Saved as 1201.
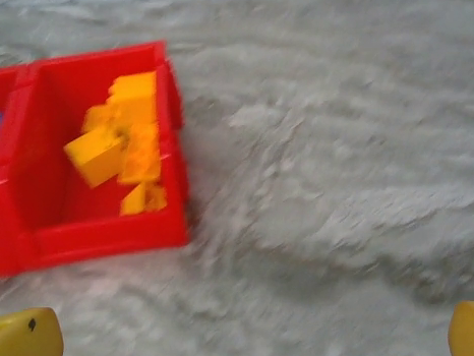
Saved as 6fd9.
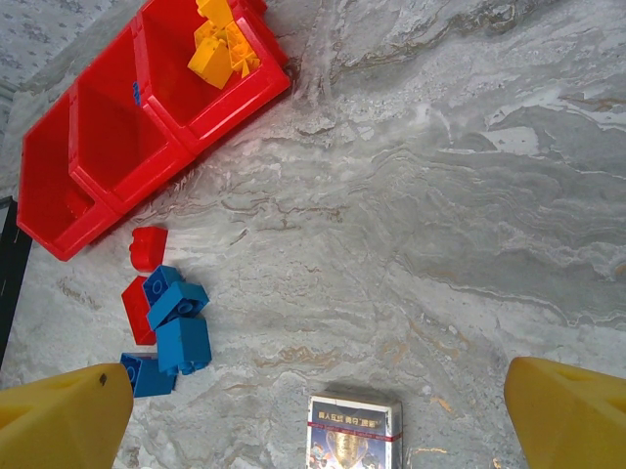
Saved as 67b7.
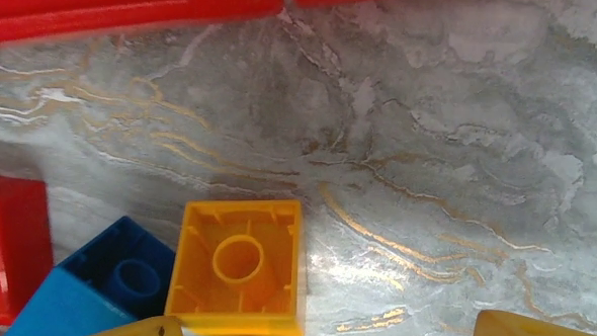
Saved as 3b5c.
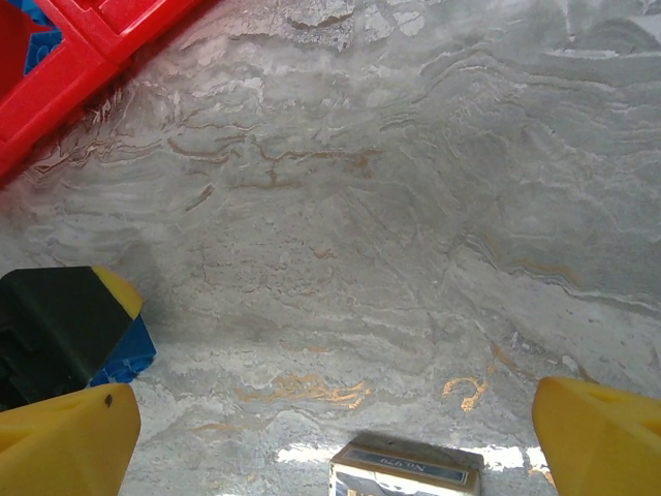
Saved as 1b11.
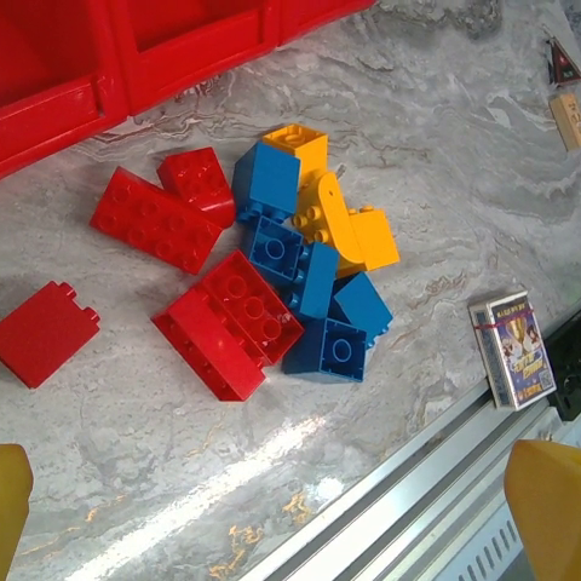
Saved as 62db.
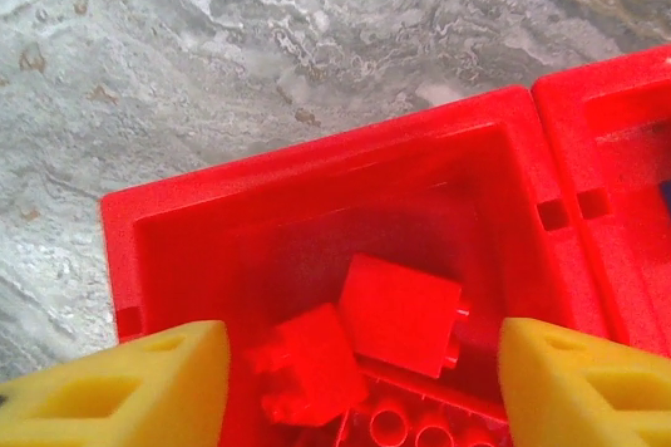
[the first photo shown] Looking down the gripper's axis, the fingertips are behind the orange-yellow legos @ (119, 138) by 256 mm.
